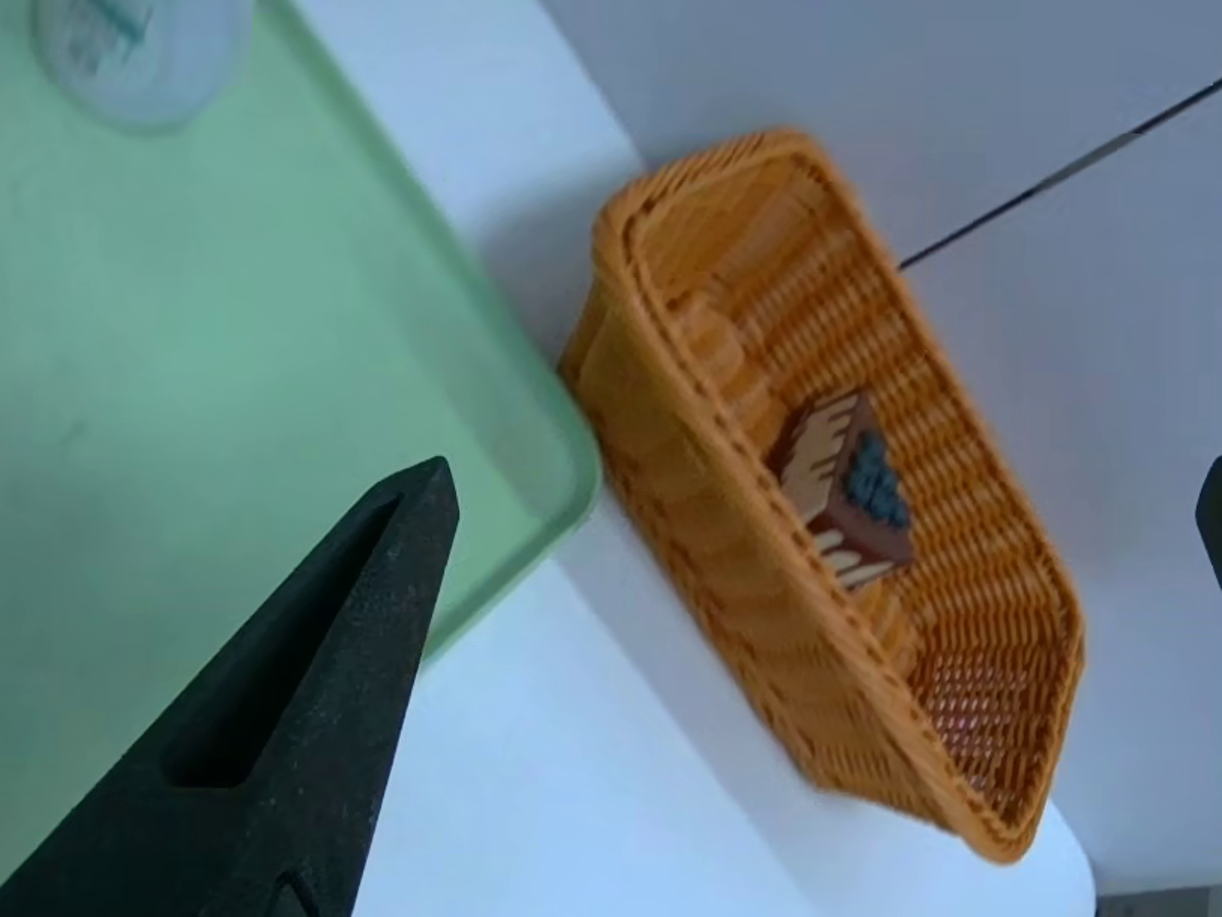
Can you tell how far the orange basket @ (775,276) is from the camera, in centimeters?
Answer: About 47.6 cm from the camera.
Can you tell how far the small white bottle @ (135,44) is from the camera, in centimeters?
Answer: About 26.3 cm from the camera.
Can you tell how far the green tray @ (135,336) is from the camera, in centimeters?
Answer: About 27.4 cm from the camera.
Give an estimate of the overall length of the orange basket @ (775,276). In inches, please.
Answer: Estimated 11.4 in.
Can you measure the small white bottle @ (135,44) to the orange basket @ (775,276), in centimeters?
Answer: Approximately 28.1 cm.
